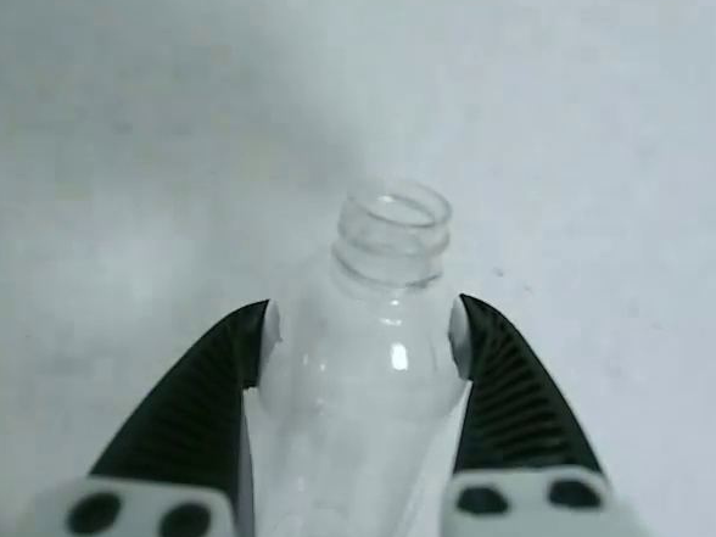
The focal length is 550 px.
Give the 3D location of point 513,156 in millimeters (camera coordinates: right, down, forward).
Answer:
(43, -31, 150)

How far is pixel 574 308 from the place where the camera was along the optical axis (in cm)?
16.5

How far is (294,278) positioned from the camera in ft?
0.524

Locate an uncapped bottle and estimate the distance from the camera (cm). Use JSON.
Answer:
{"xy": [391, 228], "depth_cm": 15.3}

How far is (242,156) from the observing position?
0.489ft

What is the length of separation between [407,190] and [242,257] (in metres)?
0.051

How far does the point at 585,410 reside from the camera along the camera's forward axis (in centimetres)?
17.7

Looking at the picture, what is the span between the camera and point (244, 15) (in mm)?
137

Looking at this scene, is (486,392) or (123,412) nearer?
(486,392)

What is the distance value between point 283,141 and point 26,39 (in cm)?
6.7

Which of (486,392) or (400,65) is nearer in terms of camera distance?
(486,392)

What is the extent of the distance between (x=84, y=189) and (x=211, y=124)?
0.039 meters

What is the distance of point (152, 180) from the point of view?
15.1 centimetres

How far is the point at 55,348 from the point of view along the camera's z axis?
167mm

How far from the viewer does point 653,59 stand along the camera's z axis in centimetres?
14.1

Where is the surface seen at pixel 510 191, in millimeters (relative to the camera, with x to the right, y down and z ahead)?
(43, -22, 153)

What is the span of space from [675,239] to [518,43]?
74mm

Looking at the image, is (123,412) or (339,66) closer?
(339,66)
